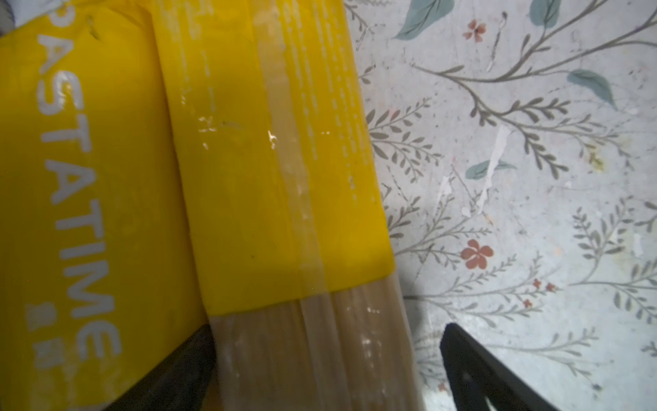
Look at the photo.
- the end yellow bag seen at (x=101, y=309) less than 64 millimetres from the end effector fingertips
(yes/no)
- No.
